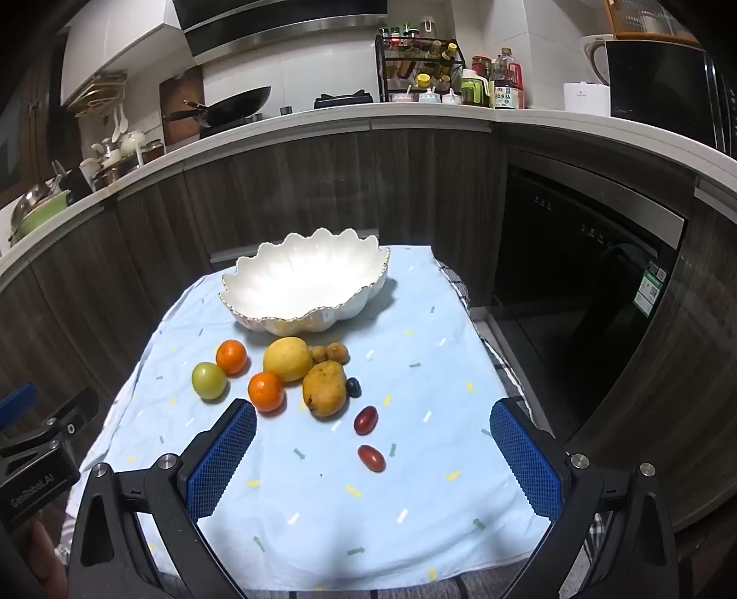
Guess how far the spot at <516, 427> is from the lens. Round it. 8 cm
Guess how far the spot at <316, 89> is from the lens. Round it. 94 cm
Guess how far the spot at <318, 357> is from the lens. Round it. 35 cm
